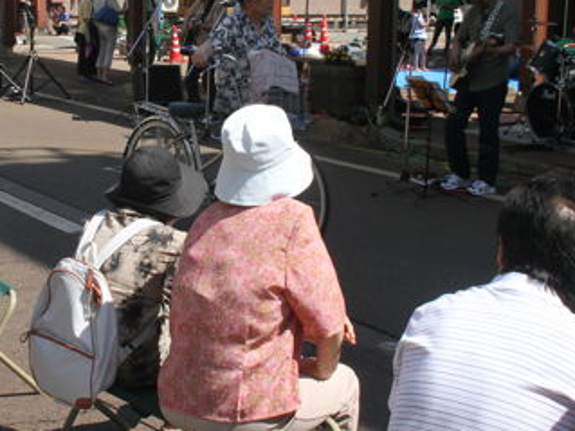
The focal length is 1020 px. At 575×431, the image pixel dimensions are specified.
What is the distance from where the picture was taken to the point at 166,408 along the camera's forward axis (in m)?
3.35

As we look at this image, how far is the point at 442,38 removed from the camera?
32.4 meters

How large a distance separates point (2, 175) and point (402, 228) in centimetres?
406

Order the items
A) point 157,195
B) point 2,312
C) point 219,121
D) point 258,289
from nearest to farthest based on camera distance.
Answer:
point 258,289
point 157,195
point 2,312
point 219,121

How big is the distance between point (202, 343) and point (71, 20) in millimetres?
33705

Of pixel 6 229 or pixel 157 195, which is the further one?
pixel 6 229

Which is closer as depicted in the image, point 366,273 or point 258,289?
point 258,289

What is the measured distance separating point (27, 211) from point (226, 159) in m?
5.17

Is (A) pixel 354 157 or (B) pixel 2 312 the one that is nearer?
(B) pixel 2 312

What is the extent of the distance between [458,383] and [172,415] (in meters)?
1.29

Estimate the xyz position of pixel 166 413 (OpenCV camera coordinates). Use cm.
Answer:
(-40, 66, 337)

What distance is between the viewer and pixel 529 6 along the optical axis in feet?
46.2

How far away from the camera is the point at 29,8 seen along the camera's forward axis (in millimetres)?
17628

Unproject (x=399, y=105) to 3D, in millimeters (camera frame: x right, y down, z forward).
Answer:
(1391, -1386, 12988)

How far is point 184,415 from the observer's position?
3.30m

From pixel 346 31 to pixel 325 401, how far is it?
35.7 metres

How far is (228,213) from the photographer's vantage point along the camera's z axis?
3.32 meters

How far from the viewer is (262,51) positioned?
25.6ft

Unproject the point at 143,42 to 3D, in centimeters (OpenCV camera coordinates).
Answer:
(-221, -266, 1543)

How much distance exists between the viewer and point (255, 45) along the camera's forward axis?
811 centimetres

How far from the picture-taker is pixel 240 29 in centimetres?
813

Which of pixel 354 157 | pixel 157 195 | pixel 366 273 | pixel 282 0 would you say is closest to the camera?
pixel 157 195

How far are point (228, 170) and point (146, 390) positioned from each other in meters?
1.00
